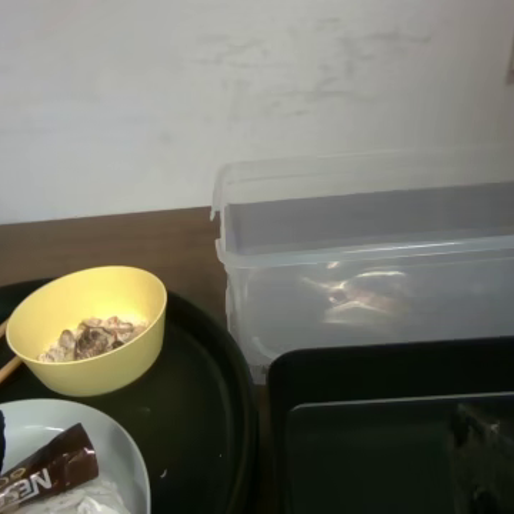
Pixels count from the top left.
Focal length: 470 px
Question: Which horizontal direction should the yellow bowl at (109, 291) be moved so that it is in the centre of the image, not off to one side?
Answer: right

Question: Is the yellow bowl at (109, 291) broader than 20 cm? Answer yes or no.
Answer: no

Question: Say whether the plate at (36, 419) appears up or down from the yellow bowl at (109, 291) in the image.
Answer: down

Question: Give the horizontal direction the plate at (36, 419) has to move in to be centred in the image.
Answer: right

